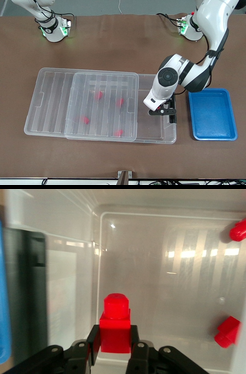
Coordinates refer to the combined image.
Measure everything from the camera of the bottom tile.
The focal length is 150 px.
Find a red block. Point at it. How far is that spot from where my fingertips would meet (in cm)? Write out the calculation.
Where the fingertips would meet: at (114, 339), depth ≈ 16.4 cm
Red block: at (115, 322), depth ≈ 14.6 cm
Forward = object depth − fingertip depth = 14.6 − 16.4 = -1.8 cm
Right of the fingertips ≈ 0.2 cm
Down from the fingertips ≈ -2.4 cm
Straight-line distance = √(forward² + right² + down²) = √((-1.8)² + 0.2² + (-2.4)²) = 3.0 cm
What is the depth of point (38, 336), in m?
0.145
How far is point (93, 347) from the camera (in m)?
0.128
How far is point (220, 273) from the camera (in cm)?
28.4
